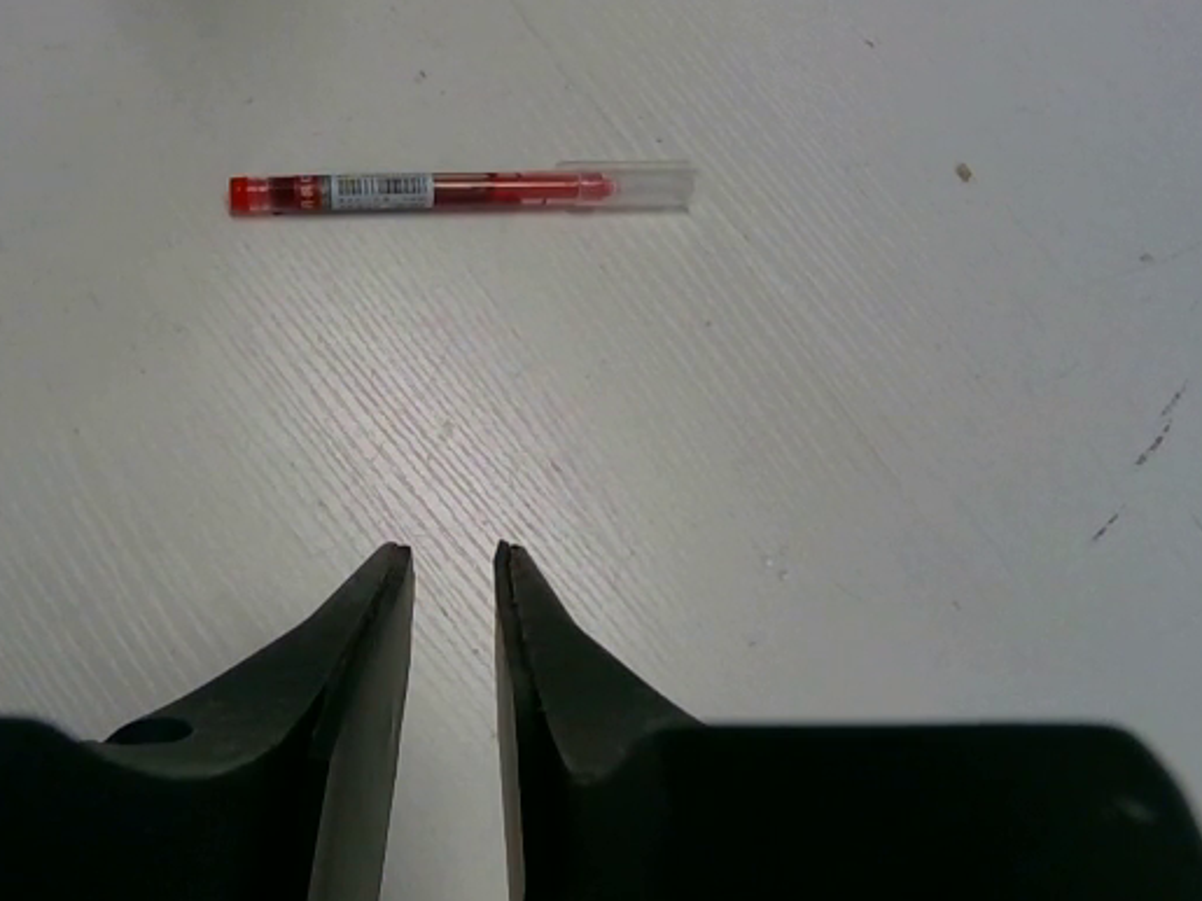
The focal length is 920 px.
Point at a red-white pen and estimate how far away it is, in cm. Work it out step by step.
Location: (579, 185)
Endpoints: (229, 190), (694, 184)
Apparent size = sqrt((694 - 229)^2 + (190 - 184)^2) = 465 px
True size: about 14.3 cm
Distance = focal length * true size / apparent size = 920 * 14.3 / 465 = 28.3 cm
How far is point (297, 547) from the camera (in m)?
0.249
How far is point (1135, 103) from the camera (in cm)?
33.0
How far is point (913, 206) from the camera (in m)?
0.305
